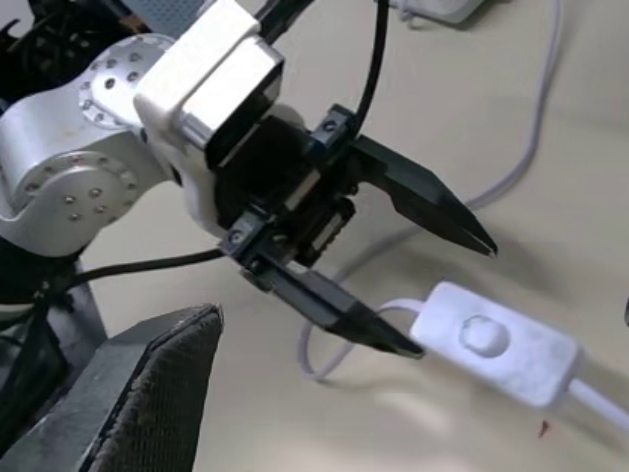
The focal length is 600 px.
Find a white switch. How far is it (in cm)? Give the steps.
Position in the image: (486, 335)
Endpoints: (462, 325), (506, 347)
Size in the image = sqrt((506 - 462)^2 + (347 - 325)^2) = 49 px
Real size ≈ 1.7 cm
Depth = focal length * real size / size in the image = 600 * 1.7 / 49 = 20.8 cm
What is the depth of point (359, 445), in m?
0.275
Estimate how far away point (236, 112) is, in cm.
19.5
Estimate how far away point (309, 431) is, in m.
0.293
